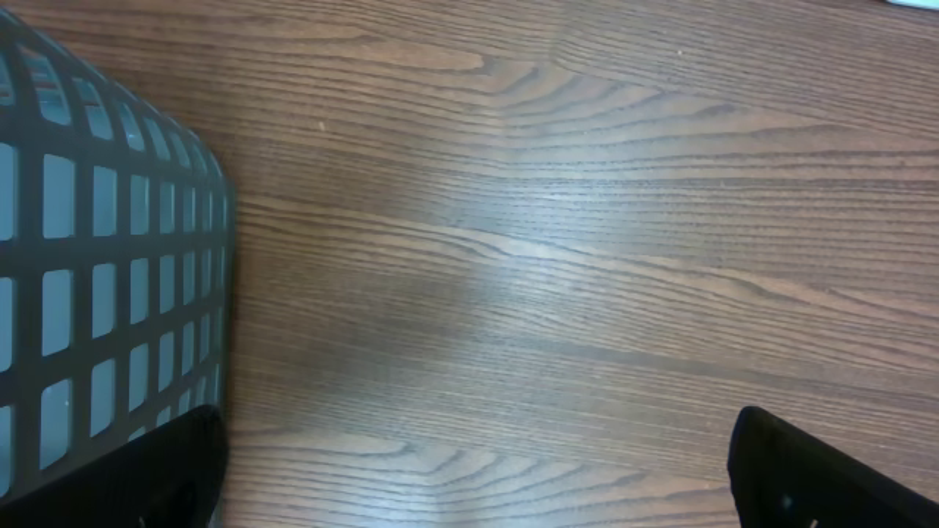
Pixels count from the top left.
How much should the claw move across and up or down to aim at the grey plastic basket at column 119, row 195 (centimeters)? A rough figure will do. Left 13 cm, up 2 cm
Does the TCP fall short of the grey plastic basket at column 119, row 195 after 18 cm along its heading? No
